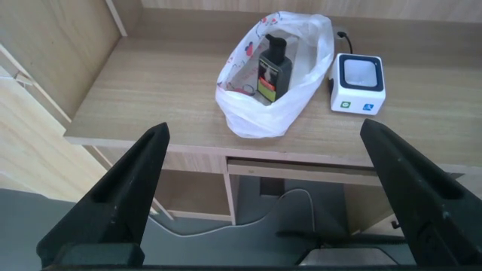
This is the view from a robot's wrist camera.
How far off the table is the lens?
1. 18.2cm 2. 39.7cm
2
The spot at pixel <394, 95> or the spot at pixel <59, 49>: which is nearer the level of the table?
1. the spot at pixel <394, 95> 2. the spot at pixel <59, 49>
1
